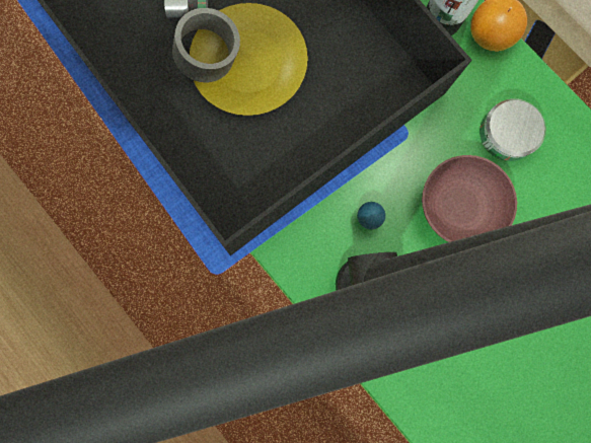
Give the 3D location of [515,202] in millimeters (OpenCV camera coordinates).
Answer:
(301, -26, 832)

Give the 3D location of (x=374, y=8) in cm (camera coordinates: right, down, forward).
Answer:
(11.8, -31.9, 89.3)

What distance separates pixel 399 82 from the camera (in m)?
0.89

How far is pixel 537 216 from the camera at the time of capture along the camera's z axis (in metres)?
0.88

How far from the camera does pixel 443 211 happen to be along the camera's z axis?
2.839ft

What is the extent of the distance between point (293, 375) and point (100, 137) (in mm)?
1621

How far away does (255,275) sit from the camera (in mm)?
1721

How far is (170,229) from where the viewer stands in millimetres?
1730

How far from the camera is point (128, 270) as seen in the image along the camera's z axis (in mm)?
1706

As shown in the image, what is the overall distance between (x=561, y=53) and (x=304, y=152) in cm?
133.7

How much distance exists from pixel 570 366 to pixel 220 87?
2.074 feet

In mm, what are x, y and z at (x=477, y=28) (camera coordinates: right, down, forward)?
(261, -277, 866)

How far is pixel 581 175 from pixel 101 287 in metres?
1.25

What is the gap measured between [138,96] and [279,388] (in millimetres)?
678

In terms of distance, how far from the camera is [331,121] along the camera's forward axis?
2.886ft

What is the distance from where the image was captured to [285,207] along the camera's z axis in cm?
78.9

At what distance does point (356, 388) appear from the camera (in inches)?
66.36
